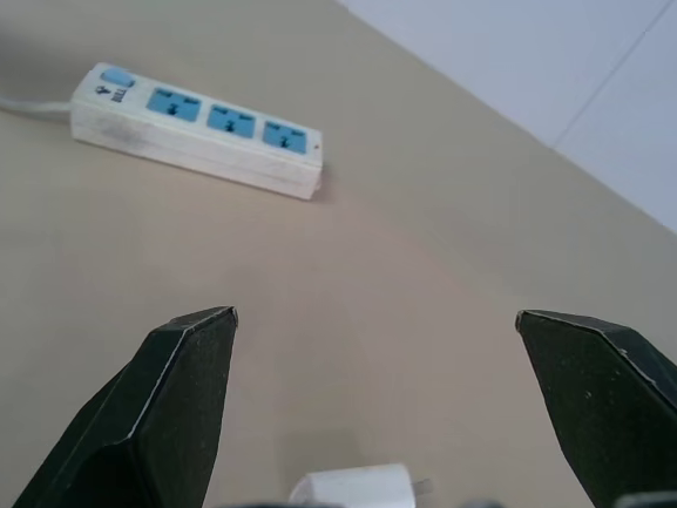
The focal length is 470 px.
If the power strip tows the small white charger block at (376, 494) behind it, which way is the pair heading in the image, left or right? -> Left.
Which of the blue switch or the small white charger block at (376, 494) could a straight wire from the camera reach only using the longer length? -> The blue switch.
Seen from the camera, does reaching the power strip from its left put the hand between the small white charger block at (376, 494) and the power strip? -> No.
Suppose you list the objects from nearest to farthest relative to the camera. Is the small white charger block at (376, 494) listed earlier than the blue switch? -> Yes.
